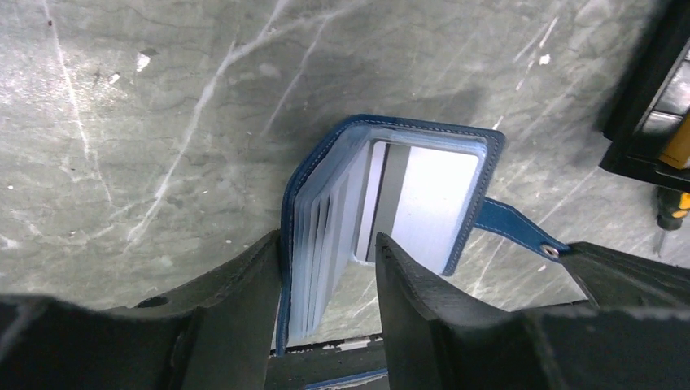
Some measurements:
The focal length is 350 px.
TCP proximity winner the strap @ (x=508, y=226) vs the holder @ (x=423, y=187) - the holder
